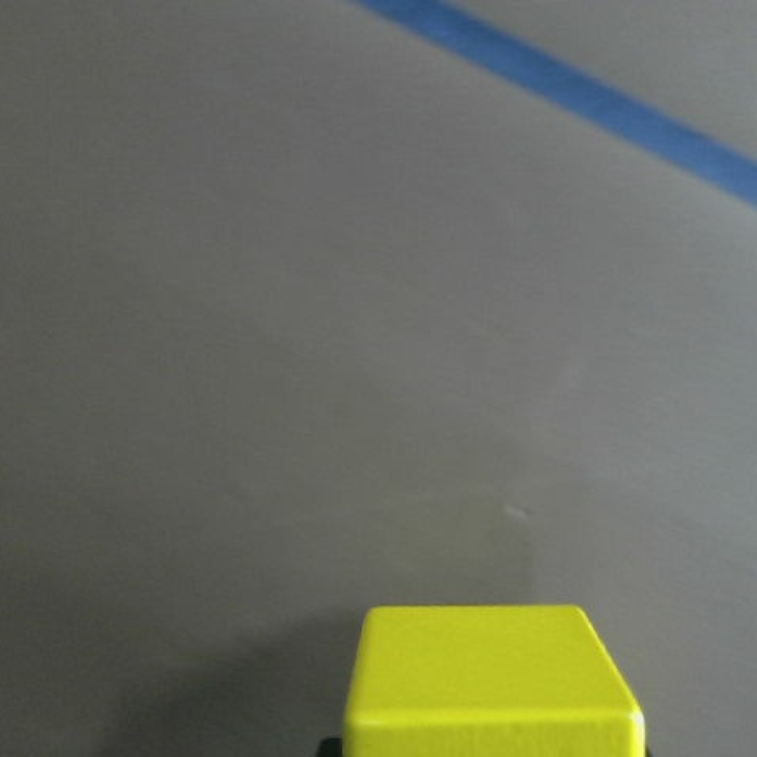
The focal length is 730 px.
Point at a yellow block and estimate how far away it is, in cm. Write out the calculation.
Position in the image: (453, 682)
Edge pixels: (352, 681), (623, 681)
Span in the image = 623 - 352 = 271 px
True span: about 4.4 cm
Depth = focal length * true span / span in the image = 730 * 4.4 / 271 = 11.9 cm
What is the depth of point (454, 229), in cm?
17.4
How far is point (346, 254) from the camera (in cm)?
17.2
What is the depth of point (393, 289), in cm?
17.3
